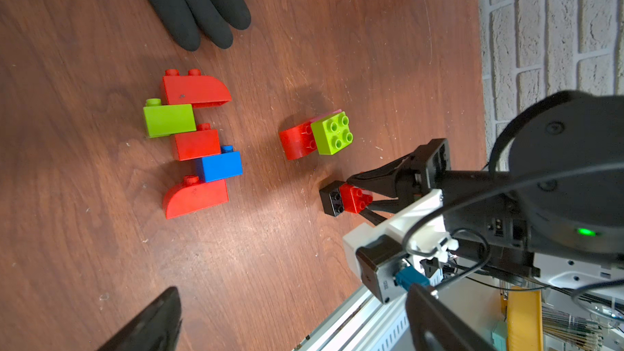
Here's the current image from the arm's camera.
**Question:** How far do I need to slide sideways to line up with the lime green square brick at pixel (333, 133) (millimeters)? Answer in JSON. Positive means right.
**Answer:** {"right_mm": 35}

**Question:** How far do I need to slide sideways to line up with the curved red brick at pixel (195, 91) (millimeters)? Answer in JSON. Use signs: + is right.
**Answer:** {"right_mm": -77}

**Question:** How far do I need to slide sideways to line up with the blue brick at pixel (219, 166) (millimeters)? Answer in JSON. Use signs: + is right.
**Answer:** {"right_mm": -62}

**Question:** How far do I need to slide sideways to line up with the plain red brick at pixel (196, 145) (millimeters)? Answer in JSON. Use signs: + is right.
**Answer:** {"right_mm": -76}

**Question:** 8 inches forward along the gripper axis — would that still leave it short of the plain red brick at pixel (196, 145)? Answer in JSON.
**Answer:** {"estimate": false}

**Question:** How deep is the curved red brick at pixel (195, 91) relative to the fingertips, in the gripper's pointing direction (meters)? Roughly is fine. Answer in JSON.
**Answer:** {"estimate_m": 0.12}

